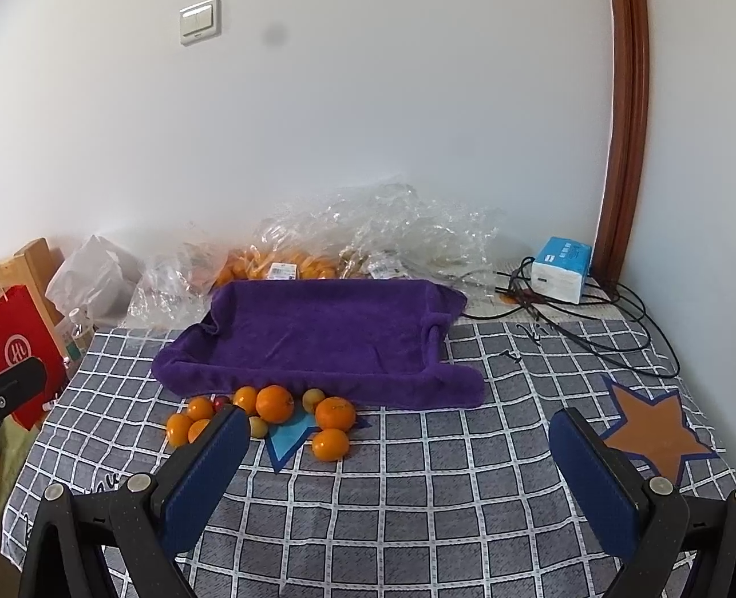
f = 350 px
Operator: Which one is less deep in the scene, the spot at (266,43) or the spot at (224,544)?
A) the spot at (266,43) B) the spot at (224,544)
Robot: B) the spot at (224,544)
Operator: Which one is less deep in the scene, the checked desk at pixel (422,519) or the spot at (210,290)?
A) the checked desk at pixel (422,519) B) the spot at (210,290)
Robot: A) the checked desk at pixel (422,519)
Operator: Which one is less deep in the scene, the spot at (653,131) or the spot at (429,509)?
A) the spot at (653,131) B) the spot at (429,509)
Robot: B) the spot at (429,509)
